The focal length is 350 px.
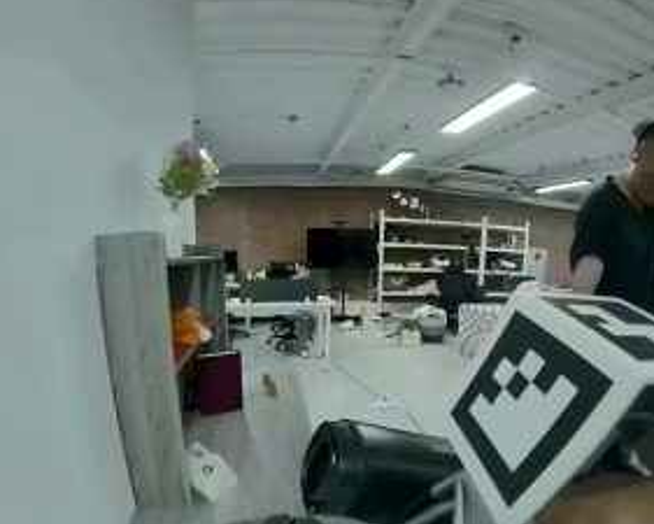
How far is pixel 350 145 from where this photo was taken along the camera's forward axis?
185.30 inches

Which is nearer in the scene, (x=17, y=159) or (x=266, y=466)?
(x=17, y=159)

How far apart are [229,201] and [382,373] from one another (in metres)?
3.196

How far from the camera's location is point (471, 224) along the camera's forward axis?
16.640 ft

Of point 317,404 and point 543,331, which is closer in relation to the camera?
point 543,331

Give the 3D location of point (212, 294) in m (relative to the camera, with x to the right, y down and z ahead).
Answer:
(-0.419, 0.111, 1.251)

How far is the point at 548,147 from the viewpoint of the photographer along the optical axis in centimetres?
442.8

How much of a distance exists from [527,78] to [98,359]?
3650 mm

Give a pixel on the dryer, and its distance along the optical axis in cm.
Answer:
(364, 471), 18.2 cm

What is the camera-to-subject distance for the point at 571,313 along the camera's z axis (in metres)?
0.104

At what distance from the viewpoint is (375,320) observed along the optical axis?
17.534 feet

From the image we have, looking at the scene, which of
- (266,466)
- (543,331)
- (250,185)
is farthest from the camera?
(250,185)

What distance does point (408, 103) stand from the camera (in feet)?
11.833

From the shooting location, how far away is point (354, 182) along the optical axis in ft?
16.548

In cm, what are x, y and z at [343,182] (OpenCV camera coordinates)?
(23.1, -110.9, 501.7)

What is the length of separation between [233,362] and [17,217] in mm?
874

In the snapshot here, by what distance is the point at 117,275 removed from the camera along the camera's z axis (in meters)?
0.578

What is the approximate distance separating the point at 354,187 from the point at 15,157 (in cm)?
483.3
